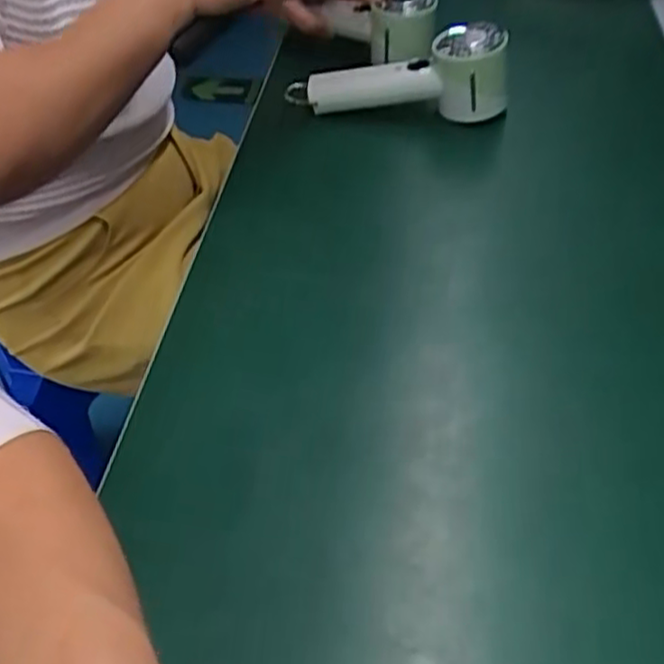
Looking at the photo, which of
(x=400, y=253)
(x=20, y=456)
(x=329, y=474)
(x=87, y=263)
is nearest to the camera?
(x=20, y=456)

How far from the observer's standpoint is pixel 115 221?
2.416 ft

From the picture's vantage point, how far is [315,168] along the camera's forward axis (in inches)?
23.88

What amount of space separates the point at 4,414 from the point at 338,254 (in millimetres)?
295

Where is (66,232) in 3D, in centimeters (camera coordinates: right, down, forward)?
(-26.9, -10.1, 71.7)

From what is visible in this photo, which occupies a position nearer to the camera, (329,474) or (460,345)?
(329,474)

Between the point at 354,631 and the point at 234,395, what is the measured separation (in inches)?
6.81

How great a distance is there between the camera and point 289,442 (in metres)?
0.422

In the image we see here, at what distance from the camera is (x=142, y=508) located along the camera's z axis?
1.226 feet

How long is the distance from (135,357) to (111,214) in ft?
0.504

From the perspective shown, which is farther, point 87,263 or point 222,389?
point 87,263

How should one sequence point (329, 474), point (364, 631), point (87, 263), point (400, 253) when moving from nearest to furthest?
point (364, 631), point (329, 474), point (400, 253), point (87, 263)

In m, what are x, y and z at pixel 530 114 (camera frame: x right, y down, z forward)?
(0.165, -0.182, 0.592)

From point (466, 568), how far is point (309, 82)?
474 millimetres

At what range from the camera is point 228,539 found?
0.365m

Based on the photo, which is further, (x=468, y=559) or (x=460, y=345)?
(x=460, y=345)

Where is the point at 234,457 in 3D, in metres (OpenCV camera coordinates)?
(-0.057, 0.073, 0.411)

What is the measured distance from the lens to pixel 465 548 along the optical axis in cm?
36.9

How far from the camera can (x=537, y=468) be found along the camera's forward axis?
1.311ft

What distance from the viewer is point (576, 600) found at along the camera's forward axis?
0.344 metres

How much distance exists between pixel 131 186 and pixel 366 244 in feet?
0.946

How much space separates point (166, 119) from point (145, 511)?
22.98 inches

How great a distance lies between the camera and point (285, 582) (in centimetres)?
35.2
